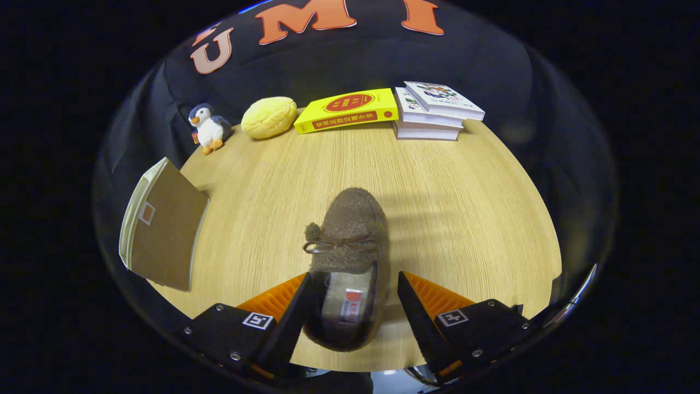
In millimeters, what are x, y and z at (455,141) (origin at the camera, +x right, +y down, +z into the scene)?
(233, -166, 345)

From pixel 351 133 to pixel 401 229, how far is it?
29.2cm

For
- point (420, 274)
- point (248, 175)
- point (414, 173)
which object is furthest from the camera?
point (248, 175)

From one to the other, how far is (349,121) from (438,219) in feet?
1.050

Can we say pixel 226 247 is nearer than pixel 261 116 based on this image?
Yes

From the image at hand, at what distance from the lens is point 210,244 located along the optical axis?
0.262 metres

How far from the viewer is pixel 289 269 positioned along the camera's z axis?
22.8 centimetres

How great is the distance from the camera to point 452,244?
0.221 meters

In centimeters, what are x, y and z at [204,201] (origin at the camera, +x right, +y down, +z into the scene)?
(-36.0, -0.8, 31.6)

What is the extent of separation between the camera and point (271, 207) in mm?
299

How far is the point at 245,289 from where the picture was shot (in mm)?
210

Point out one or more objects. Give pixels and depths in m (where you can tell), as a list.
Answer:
- brown fuzzy slipper (350, 257): 0.153 m
- brown storage box (164, 232)
- pale wood-grain table (438, 208): 0.259 m
- yellow bun-shaped toy (269, 117): 0.380 m
- yellow book (348, 111): 0.370 m
- toy penguin (209, 127)

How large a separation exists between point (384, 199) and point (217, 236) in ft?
1.071

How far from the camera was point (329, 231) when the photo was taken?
0.178m

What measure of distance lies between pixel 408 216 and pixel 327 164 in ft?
0.644

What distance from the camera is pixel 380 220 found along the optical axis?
0.619 feet

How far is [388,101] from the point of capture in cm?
36.3

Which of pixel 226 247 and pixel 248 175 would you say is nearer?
pixel 226 247
